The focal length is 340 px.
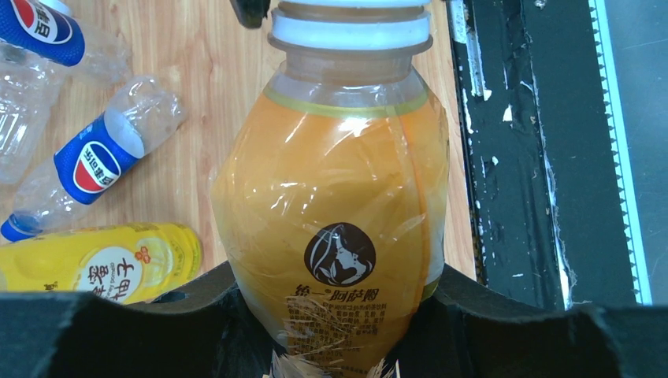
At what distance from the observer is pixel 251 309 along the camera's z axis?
0.080 m

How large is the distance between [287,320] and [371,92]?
1.96 inches

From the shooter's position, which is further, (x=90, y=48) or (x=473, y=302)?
(x=90, y=48)

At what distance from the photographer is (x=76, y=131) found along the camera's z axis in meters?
0.394

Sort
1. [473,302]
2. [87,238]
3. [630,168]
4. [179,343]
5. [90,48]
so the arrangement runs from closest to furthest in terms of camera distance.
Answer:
[179,343] < [473,302] < [87,238] < [630,168] < [90,48]

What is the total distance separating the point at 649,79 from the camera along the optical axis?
0.289m

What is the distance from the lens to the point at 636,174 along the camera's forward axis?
287 mm

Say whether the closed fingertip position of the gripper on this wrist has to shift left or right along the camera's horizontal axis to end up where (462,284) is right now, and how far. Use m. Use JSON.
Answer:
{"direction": "right", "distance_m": 0.032}

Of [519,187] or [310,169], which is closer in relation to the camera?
[310,169]

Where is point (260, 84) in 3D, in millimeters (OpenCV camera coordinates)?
(-83, -113, 356)

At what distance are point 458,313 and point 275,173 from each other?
0.043 meters

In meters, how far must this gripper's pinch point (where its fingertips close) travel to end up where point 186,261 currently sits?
0.238

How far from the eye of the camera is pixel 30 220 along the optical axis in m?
0.361

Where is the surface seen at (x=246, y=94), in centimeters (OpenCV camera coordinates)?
(-9.9, -10.3, 35.8)

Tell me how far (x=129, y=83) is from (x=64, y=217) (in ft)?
0.542

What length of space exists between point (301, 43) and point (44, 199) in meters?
0.428

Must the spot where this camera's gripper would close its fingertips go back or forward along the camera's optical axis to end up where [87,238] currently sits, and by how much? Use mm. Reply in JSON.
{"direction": "forward", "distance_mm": 96}

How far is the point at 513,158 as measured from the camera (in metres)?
0.307

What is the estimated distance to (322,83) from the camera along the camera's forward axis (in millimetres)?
60

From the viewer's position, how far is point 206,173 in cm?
36.1

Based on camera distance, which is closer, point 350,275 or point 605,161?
point 350,275

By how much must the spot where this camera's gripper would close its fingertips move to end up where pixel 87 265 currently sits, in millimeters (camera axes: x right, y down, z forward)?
(-172, 33, 82)

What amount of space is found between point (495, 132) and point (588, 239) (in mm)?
120

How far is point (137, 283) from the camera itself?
27.1 cm

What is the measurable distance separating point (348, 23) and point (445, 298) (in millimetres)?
59

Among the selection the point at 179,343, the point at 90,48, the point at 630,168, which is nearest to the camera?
the point at 179,343

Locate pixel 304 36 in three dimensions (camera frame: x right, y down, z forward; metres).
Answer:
(-0.006, -0.026, 0.056)
